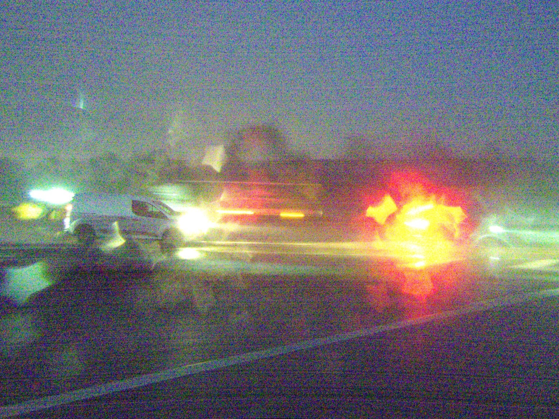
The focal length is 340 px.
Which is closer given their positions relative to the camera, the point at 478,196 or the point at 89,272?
the point at 89,272

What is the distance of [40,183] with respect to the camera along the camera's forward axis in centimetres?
1234

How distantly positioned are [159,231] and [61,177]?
149 inches

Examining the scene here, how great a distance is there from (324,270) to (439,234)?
12.4 meters

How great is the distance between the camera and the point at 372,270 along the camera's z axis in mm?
7346

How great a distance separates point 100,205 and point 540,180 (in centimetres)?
6397

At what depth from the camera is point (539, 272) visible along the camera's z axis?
8.09 meters

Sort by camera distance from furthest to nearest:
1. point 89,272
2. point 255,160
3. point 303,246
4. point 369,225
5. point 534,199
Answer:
point 255,160
point 534,199
point 369,225
point 303,246
point 89,272

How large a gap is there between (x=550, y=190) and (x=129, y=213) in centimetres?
6299

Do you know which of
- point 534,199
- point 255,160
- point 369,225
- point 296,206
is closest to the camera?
point 369,225

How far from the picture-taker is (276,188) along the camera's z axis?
1426 inches

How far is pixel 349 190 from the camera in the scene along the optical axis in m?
61.0

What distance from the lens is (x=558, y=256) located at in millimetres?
11825

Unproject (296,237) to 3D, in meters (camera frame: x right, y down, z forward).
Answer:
(0.85, 1.34, 16.77)

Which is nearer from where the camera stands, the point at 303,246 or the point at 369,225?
the point at 303,246

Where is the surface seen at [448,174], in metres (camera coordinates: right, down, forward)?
(30.76, -6.16, 62.23)

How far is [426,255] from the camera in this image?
421 inches

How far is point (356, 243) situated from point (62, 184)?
38.6 ft

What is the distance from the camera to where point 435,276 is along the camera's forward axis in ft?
24.1

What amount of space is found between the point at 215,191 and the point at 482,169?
45.6m

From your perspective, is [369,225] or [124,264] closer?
[124,264]

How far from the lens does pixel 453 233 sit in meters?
17.5

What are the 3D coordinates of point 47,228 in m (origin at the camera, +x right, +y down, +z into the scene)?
(-8.17, 0.66, 12.18)
